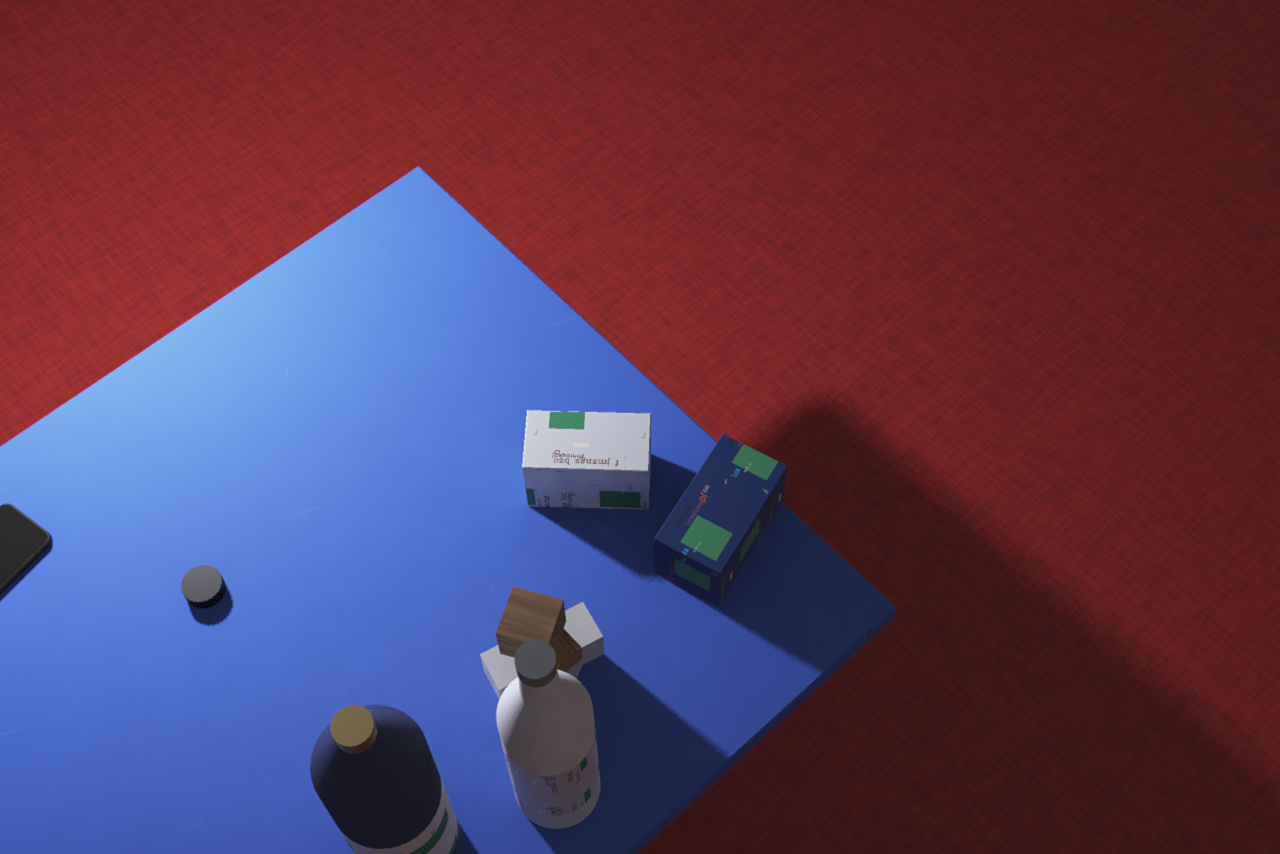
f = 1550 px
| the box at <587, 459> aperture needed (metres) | 0.12 |
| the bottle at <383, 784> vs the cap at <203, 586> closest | bottle |
